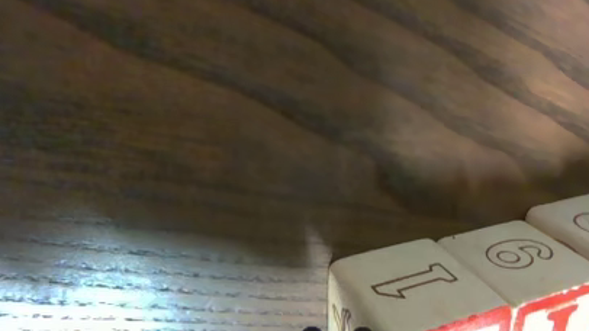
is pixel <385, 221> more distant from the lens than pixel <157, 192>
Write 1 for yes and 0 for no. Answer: 1
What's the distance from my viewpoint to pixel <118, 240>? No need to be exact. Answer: Roughly 93 mm
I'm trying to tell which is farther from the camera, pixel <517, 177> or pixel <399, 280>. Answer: Pixel <517, 177>
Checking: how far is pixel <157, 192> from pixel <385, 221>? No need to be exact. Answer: Roughly 53 mm
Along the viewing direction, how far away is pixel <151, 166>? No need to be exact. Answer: Roughly 90 mm
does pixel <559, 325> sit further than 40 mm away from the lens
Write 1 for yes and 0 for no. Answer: 1
